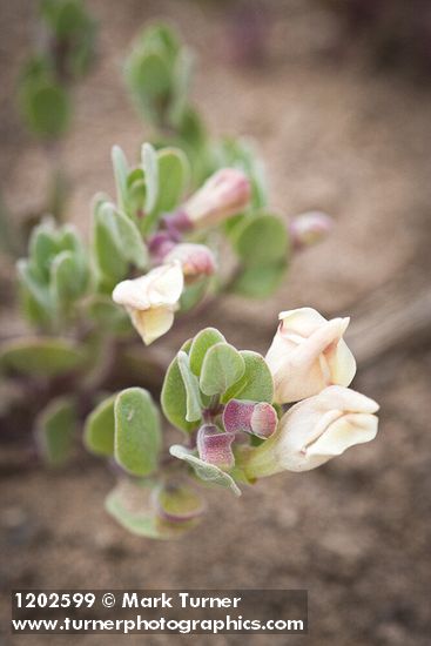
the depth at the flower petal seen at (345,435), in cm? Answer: The camera is 15.3 cm from the flower petal seen at (345,435).
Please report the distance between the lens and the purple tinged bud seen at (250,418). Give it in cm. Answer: Looks like 16.1 cm.
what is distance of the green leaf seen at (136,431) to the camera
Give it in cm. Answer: Approximately 17.4 cm.
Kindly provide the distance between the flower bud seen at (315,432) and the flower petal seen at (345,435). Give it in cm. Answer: I get 0.4 cm.
